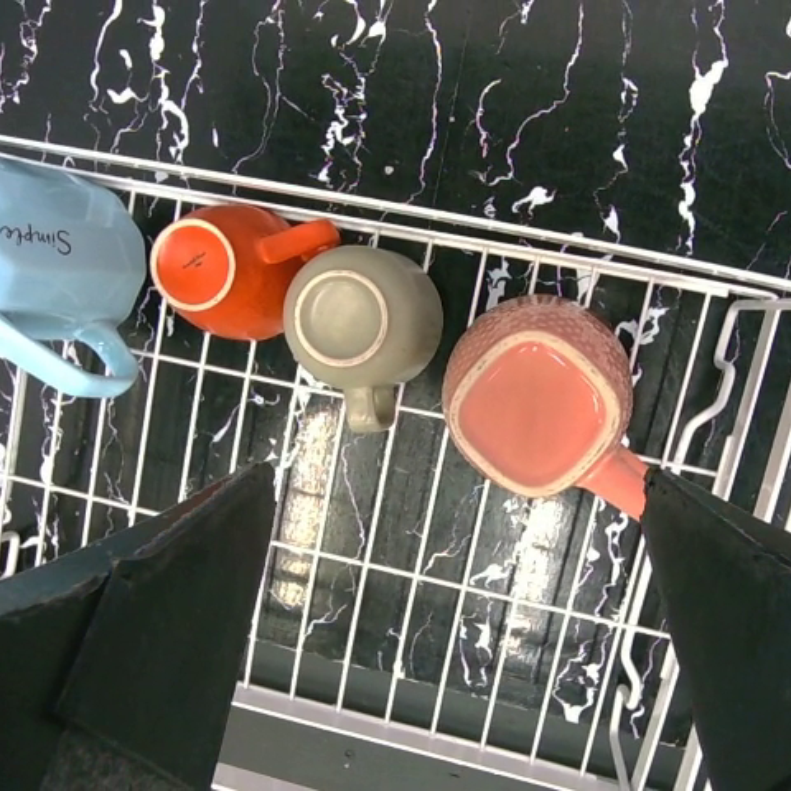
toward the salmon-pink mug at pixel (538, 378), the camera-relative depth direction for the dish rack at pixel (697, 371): closer
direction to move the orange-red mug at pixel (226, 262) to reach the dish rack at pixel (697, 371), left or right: right
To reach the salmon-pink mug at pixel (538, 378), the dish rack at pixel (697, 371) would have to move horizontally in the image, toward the left.
